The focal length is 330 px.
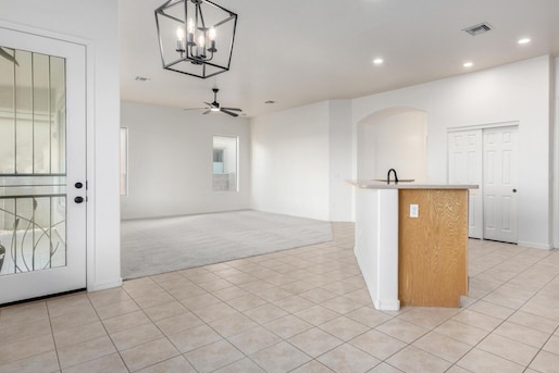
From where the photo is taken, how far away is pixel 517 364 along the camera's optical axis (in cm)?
209

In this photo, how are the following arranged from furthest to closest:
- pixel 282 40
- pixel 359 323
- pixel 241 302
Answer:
1. pixel 282 40
2. pixel 241 302
3. pixel 359 323

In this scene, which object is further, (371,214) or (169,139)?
(169,139)

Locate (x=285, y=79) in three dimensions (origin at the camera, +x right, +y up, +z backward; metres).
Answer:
(0.13, 2.20, -6.68)

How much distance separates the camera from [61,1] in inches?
130

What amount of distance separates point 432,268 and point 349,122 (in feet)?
19.1

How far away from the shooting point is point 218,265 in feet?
14.9

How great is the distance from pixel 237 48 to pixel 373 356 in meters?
4.51

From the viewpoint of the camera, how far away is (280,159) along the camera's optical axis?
394 inches

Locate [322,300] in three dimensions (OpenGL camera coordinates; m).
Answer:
(0.43, -1.12, -3.25)

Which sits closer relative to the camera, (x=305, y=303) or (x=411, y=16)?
(x=305, y=303)

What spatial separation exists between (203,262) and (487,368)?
3549 mm

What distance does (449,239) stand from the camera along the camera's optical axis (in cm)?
299

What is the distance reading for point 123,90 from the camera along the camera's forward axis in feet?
25.2

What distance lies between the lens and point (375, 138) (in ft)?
27.9

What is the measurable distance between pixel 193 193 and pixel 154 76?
4172 mm

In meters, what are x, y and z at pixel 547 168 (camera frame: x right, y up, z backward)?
(4.26, 0.29, -4.92)

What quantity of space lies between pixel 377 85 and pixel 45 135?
5941 millimetres

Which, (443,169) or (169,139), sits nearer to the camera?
(443,169)

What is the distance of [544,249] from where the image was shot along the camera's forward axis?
16.5ft

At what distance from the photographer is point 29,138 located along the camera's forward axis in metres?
3.25

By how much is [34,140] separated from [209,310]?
7.59 ft

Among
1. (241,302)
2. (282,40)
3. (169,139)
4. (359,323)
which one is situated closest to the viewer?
(359,323)
